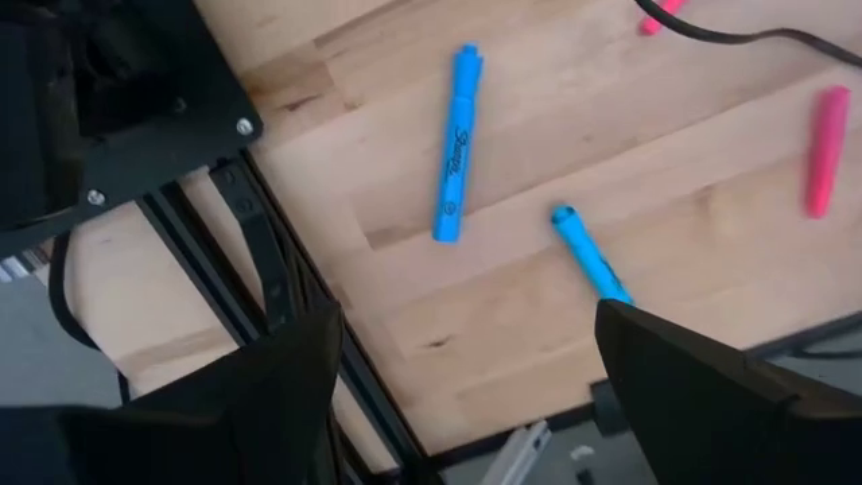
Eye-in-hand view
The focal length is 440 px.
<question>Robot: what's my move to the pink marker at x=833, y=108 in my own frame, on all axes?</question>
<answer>24.2 centimeters right, 4.4 centimeters up and 19.2 centimeters forward, gripper frame.</answer>
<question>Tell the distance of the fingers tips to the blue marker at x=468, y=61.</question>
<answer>Looks like 19.2 centimeters.</answer>
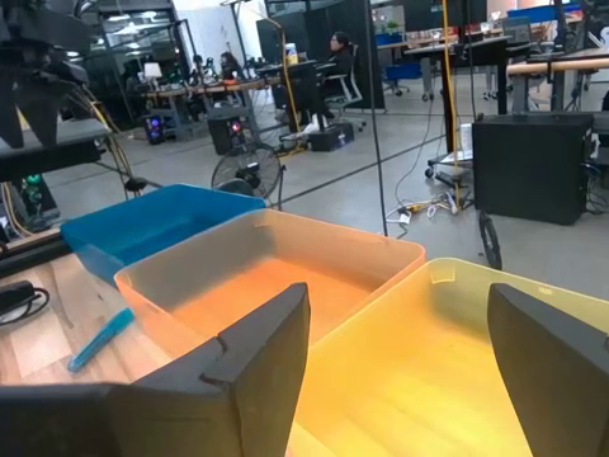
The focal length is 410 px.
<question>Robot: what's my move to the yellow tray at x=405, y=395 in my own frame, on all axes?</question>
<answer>2.0 centimeters right, 16.0 centimeters down and 14.1 centimeters forward, gripper frame.</answer>
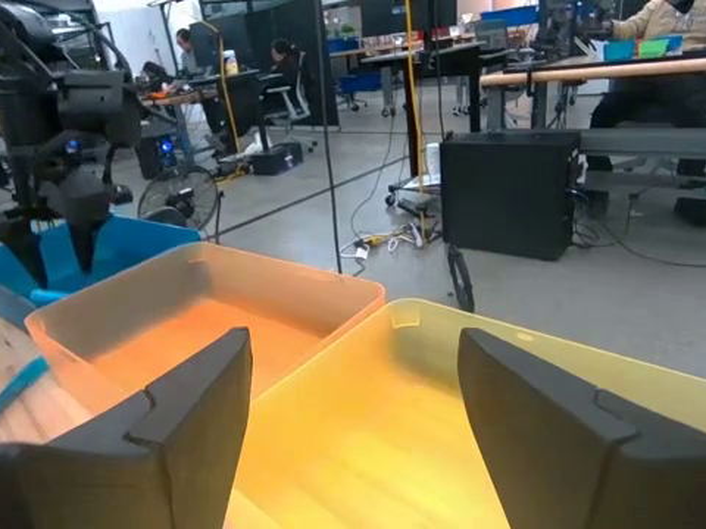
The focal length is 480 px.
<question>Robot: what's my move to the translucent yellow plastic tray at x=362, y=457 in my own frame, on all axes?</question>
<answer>2.0 centimeters right, 16.0 centimeters down and 14.1 centimeters forward, gripper frame.</answer>
